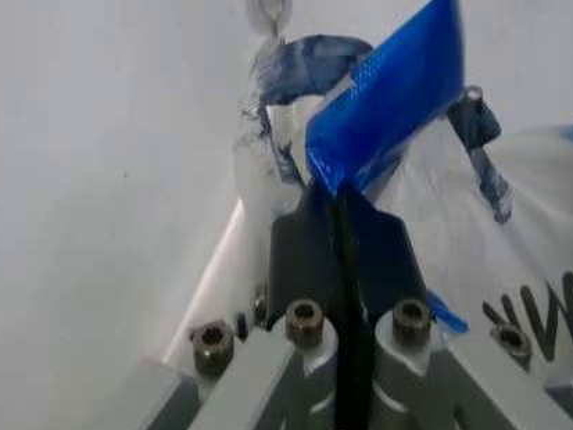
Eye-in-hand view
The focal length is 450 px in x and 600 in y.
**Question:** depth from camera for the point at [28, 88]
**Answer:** 30.2 cm

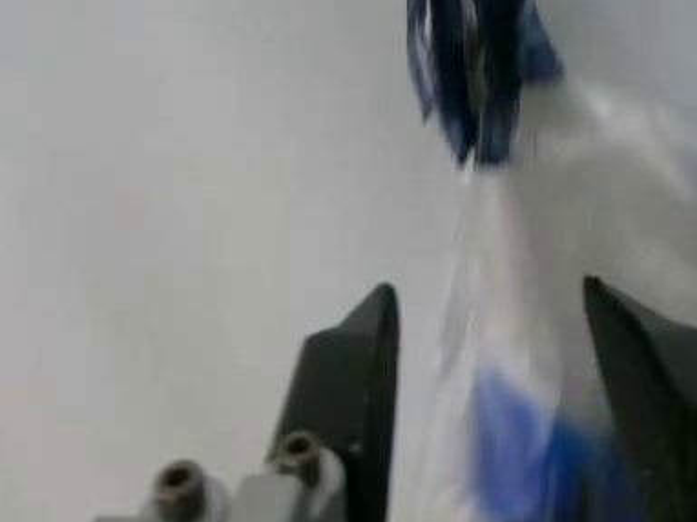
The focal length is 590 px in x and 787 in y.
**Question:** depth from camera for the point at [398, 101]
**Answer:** 27.4 cm

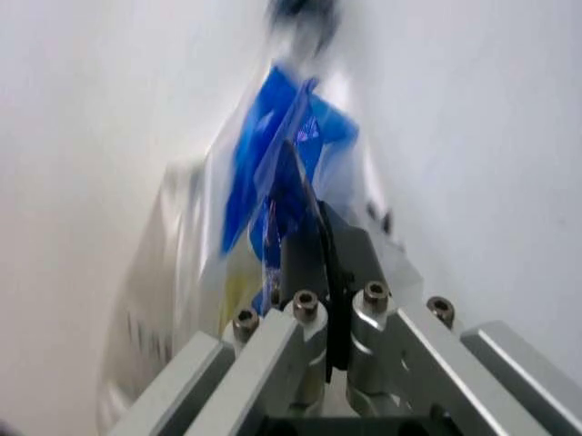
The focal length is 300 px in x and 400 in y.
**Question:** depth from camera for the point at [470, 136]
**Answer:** 23.9 cm

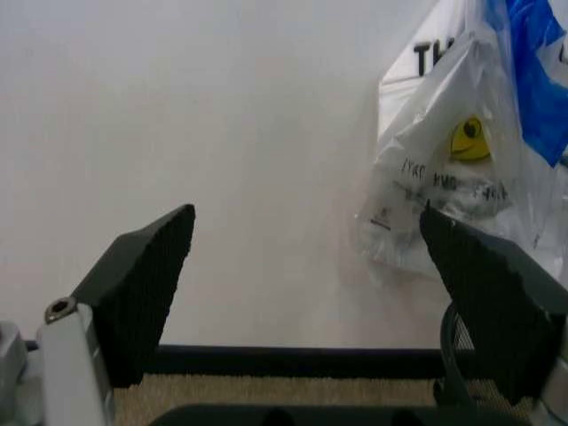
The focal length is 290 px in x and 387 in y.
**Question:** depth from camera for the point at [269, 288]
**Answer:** 48.7 cm

